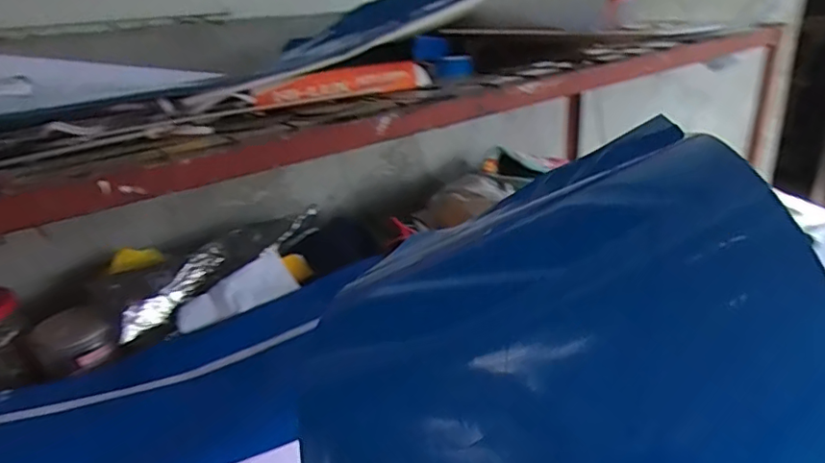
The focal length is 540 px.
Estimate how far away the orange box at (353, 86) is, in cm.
56.9
